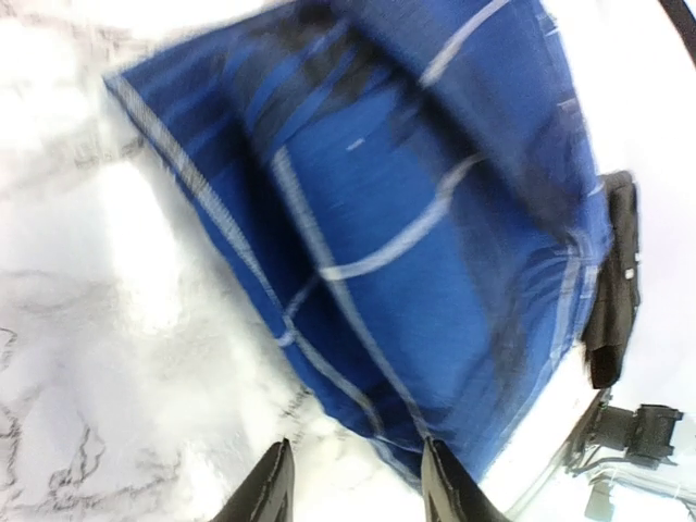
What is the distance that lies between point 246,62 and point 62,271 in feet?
0.24

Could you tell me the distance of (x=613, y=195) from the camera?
33.2 centimetres

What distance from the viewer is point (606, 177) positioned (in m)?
0.36

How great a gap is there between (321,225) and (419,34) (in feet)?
0.17

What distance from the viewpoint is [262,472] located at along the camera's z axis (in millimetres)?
74

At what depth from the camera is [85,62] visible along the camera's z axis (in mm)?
76

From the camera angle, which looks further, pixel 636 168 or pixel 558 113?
pixel 636 168

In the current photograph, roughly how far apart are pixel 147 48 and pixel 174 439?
0.12m

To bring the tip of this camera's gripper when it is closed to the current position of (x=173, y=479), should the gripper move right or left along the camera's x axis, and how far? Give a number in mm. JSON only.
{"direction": "left", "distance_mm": 62}

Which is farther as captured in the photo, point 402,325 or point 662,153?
point 662,153

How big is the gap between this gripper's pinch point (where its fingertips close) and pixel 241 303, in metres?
0.06

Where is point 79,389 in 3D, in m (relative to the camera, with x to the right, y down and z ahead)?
(-0.080, 0.036, 0.082)

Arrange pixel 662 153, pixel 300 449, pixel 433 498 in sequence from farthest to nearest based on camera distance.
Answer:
1. pixel 662 153
2. pixel 300 449
3. pixel 433 498

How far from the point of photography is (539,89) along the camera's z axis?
0.304 ft

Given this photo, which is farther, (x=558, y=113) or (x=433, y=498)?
(x=558, y=113)

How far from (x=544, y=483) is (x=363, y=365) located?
37.9 centimetres

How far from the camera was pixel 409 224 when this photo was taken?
0.269ft

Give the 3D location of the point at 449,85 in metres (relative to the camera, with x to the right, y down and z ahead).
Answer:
(0.023, -0.045, 0.080)

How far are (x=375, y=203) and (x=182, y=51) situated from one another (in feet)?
0.25

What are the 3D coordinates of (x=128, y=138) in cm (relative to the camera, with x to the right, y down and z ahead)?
(-6.6, -3.8, 8.8)

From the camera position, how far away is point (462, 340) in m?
0.09

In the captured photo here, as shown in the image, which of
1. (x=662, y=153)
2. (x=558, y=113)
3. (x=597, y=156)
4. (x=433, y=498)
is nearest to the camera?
(x=433, y=498)

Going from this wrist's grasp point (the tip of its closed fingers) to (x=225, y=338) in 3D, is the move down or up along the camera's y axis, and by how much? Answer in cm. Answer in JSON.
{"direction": "up", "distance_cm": 3.0}

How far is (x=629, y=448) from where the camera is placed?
14.33 inches

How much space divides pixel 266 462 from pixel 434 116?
0.303 feet

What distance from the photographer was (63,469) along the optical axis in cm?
7.7

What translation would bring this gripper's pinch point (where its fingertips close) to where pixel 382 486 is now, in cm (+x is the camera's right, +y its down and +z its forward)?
(1.3, 5.6, 6.8)
